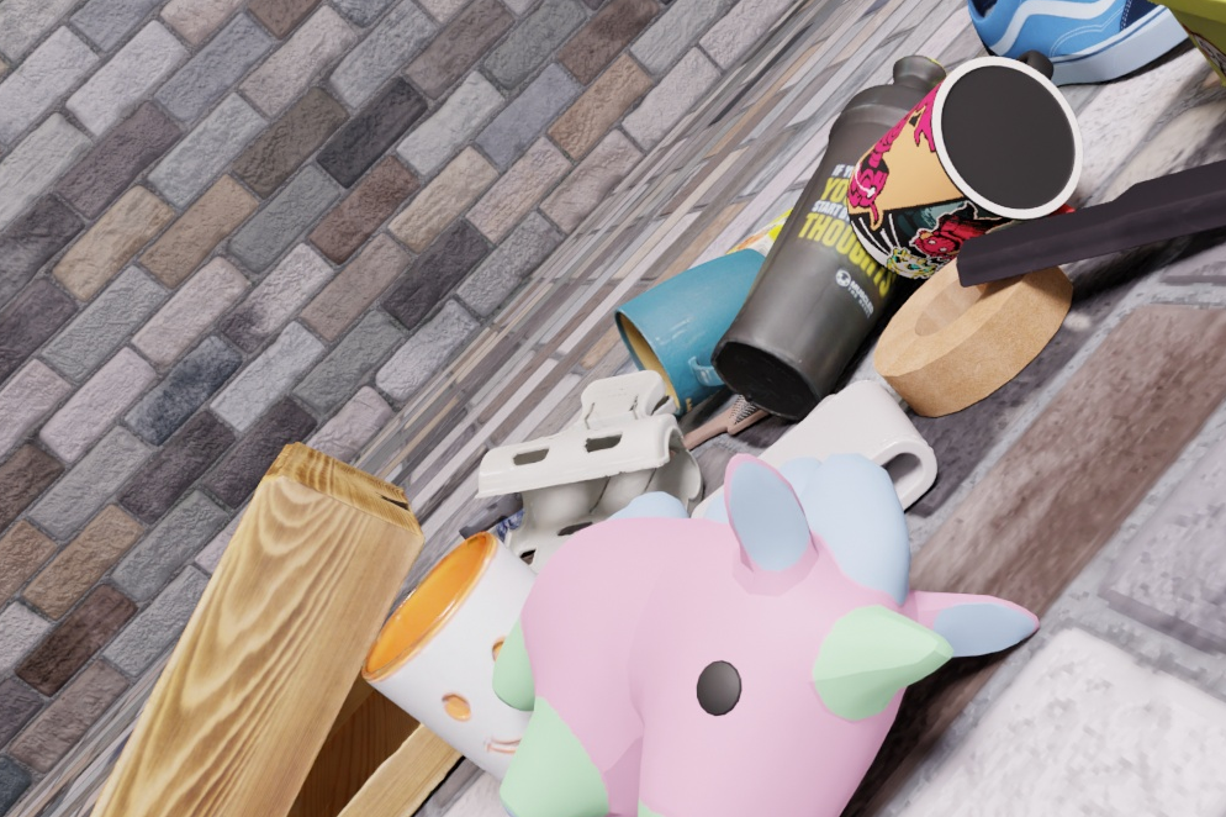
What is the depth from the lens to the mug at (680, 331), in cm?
75.2
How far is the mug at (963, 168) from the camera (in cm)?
58.5
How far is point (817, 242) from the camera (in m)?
0.613
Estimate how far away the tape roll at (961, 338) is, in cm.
52.6
